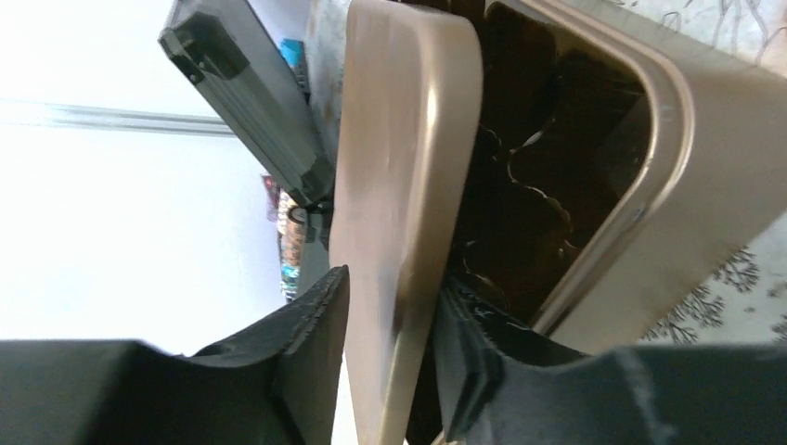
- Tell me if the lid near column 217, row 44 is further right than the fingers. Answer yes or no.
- no
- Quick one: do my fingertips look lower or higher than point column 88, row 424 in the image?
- higher
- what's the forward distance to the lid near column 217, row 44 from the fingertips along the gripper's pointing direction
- 234 mm
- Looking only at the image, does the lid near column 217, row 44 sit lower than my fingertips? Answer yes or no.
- no
